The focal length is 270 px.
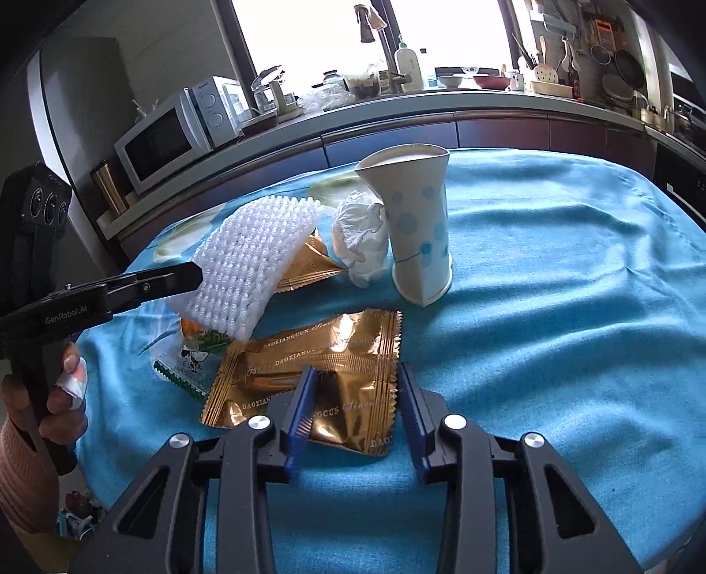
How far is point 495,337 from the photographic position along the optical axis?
0.127 m

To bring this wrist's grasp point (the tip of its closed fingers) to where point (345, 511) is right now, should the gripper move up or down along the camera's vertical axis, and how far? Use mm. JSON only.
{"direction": "down", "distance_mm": 46}

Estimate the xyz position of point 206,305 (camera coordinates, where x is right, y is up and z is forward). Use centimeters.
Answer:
(-9.3, 0.0, 15.0)

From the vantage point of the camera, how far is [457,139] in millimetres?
565

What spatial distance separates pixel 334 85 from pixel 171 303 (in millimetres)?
1078

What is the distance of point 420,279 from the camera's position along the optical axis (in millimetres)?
144

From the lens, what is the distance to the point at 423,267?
0.140m

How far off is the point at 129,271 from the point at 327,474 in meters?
0.495

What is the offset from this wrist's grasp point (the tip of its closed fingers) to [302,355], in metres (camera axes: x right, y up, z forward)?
(-0.029, 0.011, 0.009)

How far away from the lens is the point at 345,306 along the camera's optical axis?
17.1 centimetres

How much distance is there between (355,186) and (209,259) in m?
0.203

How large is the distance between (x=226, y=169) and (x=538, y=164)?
660 millimetres

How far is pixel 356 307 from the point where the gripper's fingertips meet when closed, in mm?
53

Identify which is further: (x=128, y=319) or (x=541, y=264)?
(x=128, y=319)

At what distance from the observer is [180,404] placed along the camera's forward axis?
146mm

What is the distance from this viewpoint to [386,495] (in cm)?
8.7

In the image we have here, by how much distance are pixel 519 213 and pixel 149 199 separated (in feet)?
2.760

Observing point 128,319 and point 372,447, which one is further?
point 128,319

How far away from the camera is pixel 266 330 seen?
0.175m

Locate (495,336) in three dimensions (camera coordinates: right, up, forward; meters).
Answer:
(0.073, -0.016, 0.127)

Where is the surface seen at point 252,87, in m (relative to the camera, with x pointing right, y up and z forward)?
(-0.410, 0.869, 0.758)

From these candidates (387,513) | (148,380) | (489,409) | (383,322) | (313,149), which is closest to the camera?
(387,513)

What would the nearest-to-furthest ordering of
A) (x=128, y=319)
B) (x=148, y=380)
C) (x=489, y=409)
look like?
(x=489, y=409), (x=148, y=380), (x=128, y=319)

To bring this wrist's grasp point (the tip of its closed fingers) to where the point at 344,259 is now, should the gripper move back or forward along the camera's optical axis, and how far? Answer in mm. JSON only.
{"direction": "forward", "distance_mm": 41}

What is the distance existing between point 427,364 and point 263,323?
115 mm

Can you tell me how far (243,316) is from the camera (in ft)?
0.473

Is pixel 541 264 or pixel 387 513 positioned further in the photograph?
pixel 541 264
